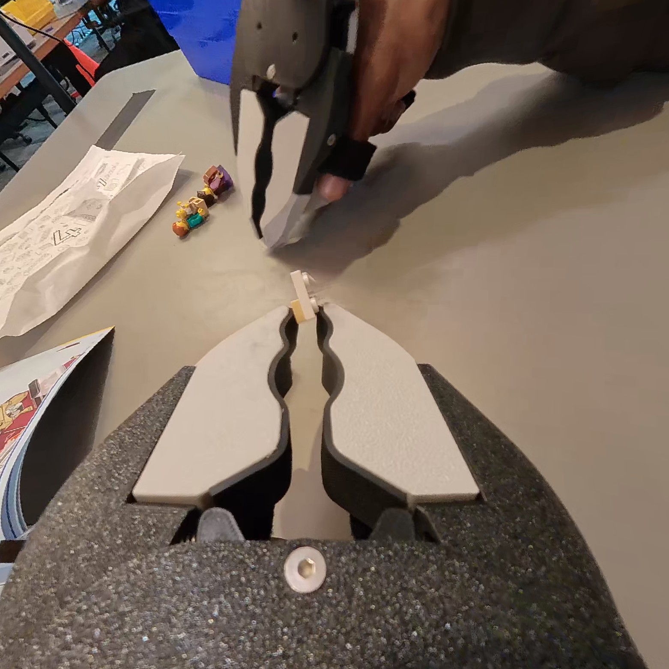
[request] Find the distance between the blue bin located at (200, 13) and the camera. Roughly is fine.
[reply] Around 35 cm.
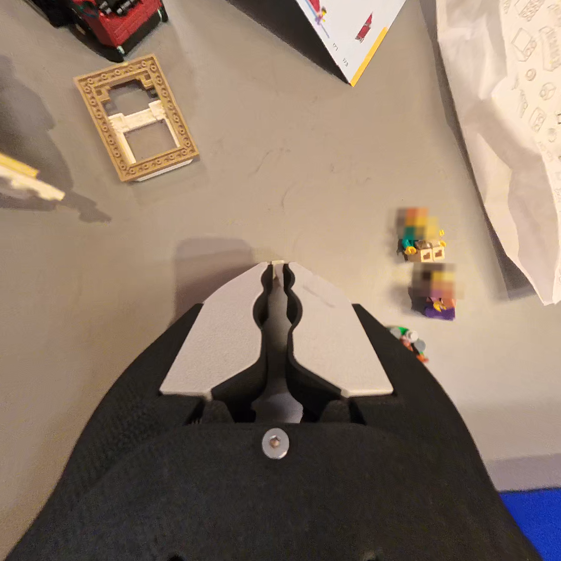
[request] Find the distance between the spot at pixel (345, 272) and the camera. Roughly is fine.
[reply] Around 16 cm.
